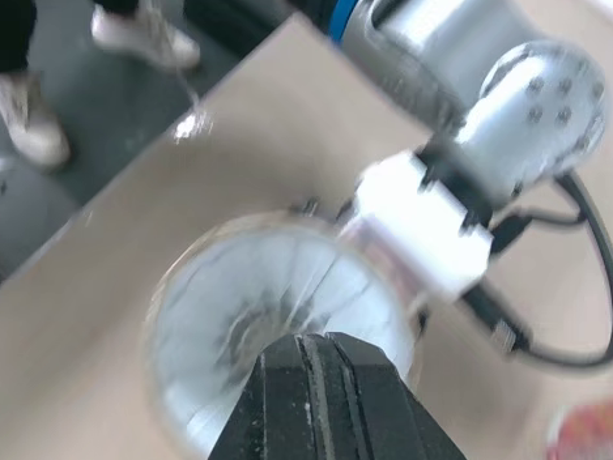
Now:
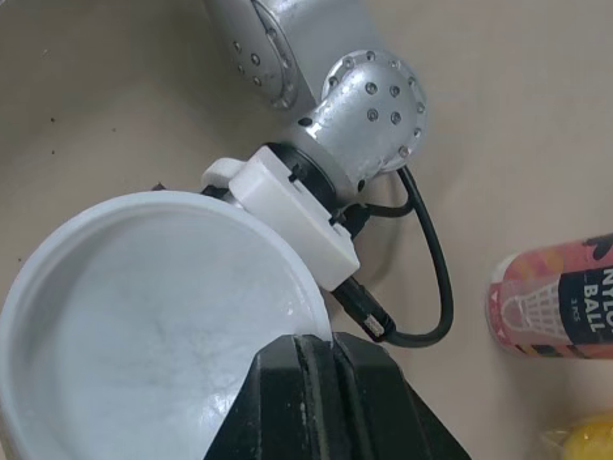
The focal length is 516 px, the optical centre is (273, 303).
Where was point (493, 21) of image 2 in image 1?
hidden
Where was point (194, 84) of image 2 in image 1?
hidden
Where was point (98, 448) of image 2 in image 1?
out of view
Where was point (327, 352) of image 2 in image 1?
on the gripper
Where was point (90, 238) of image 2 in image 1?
moved
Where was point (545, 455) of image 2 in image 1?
out of view
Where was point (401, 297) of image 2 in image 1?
out of view
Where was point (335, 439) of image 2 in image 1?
on the gripper
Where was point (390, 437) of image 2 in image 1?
on the gripper
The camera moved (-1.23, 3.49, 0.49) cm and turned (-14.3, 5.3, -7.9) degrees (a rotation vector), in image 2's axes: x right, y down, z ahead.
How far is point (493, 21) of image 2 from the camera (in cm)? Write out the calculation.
Same point in image 1: hidden, so can't triangulate
Depth ~ 33.7 cm
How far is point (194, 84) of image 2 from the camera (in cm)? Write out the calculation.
Same point in image 1: hidden, so can't triangulate
Depth ~ 26.3 cm
